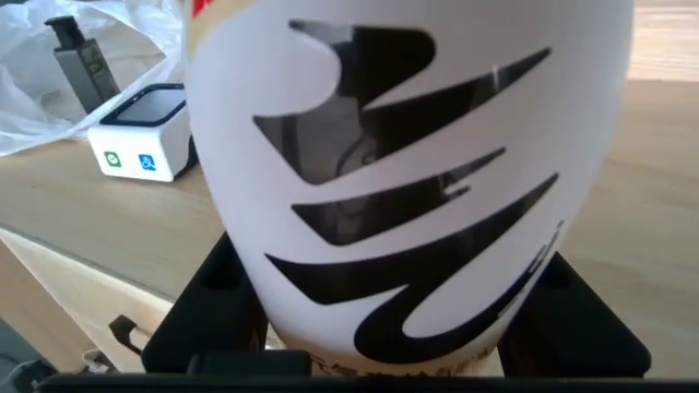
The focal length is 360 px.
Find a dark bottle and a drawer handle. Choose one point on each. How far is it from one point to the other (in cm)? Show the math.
Dark bottle: pixel (79, 54), depth ≈ 52.8 cm
Drawer handle: pixel (122, 325), depth ≈ 29.8 cm
Difference in the image plane ≈ 38.3 cm
Depth difference = 52.8 - 29.8 = 23.0 cm
Straight-line distance = √(difference in the image plane² + depth difference²) = √(38.3² + 23.0²) = 44.7 cm
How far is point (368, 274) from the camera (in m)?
0.06
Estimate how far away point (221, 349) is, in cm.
6.7
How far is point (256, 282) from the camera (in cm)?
7.6
